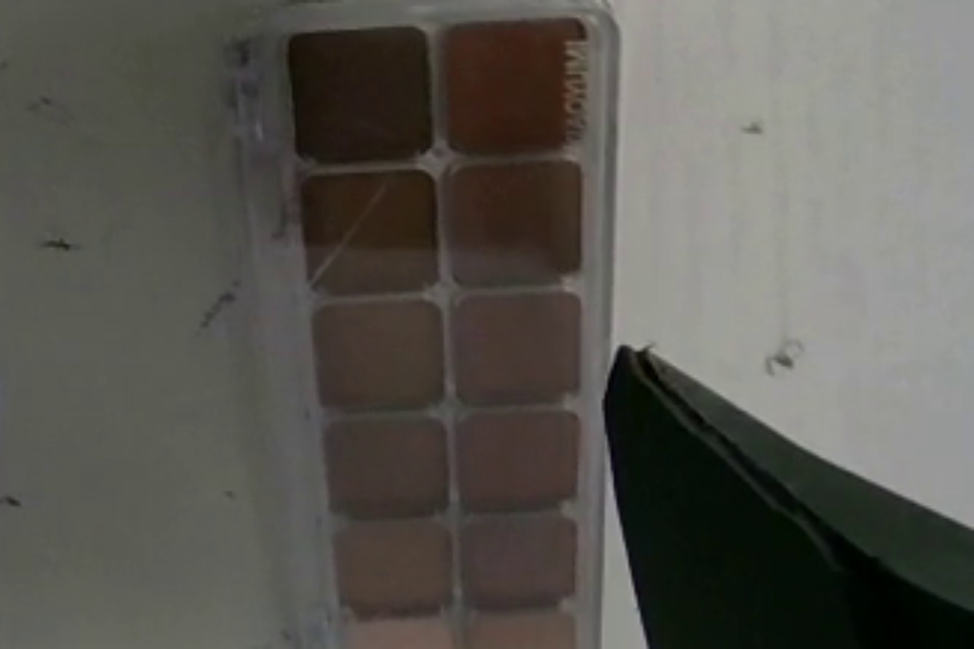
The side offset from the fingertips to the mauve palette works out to 2.0cm right.
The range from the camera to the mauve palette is 18.2cm.
